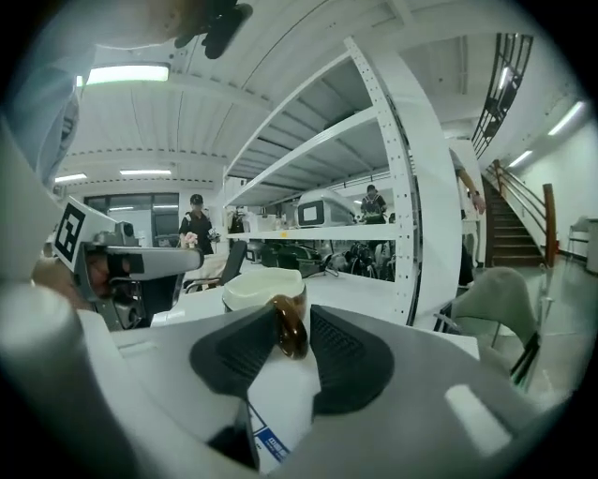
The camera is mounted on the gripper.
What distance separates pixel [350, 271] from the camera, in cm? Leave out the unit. 125.5
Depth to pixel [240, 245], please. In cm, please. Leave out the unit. 88.6
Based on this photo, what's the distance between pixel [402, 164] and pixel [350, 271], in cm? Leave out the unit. 107.1
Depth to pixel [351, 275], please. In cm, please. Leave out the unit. 109.1
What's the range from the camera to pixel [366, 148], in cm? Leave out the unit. 62.7
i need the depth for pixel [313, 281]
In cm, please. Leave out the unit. 102.8
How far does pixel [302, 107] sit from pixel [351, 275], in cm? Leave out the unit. 127.9
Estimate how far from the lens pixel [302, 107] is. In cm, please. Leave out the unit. 72.5
